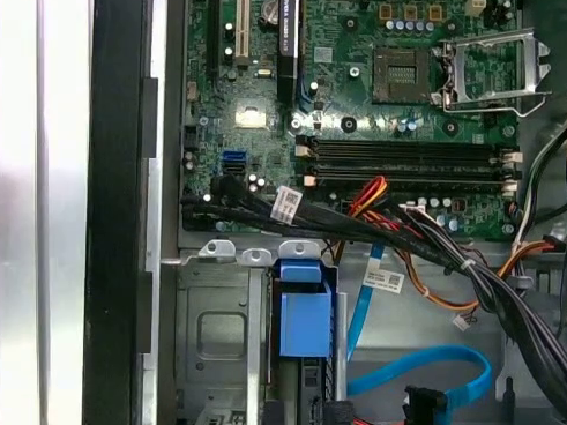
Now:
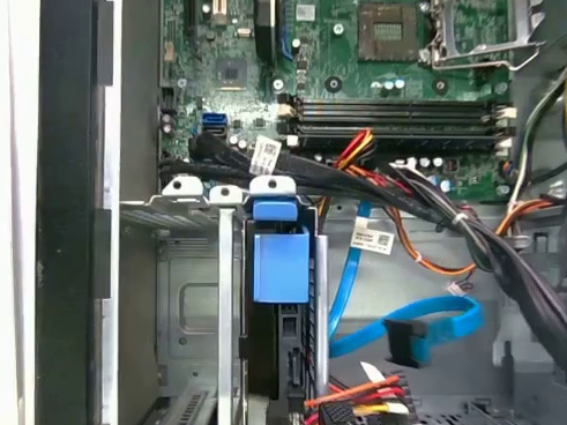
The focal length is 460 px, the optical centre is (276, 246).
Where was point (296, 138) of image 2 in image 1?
[312, 178]
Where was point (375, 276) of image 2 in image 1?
[385, 309]
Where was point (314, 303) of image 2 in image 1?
[334, 353]
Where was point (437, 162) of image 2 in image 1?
[446, 202]
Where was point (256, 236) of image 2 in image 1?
[283, 295]
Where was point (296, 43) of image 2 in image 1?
[314, 85]
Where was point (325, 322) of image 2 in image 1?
[343, 368]
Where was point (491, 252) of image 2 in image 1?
[495, 296]
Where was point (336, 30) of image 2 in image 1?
[352, 73]
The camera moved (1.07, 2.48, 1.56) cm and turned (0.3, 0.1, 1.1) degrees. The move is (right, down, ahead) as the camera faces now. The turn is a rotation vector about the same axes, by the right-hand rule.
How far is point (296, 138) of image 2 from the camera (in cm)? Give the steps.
Match in image 1: (312, 178)
Lens distortion: small
Without the rotation = (312, 178) rotated by (-0.3, -0.1, -1.1) degrees = (310, 180)
Parallax in y = 180 - 138 = 42 px
Pixels from centre = 180 - 246 = -66 px
Depth = (focal length * move down - pixels from centre * move ahead) / parallax = (460 * 2.48 - (-66) * 1.56) / 42 = (1140.8 - (-102.96)) / 42 = 1243.76 / 42 = 29.6 cm
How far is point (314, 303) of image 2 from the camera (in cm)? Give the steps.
Match in image 1: (334, 353)
Lens distortion: small
Without the rotation = (334, 353) rotated by (-0.3, -0.1, -1.1) degrees = (335, 354)
Parallax in y = 354 - 303 = 51 px
Pixels from centre = 354 - 246 = 108 px
Depth = (focal length * move down - pixels from centre * move ahead) / parallax = (460 * 2.48 - 108 * 1.56) / 51 = (1140.8 - 168.48) / 51 = 972.32 / 51 = 19.1 cm
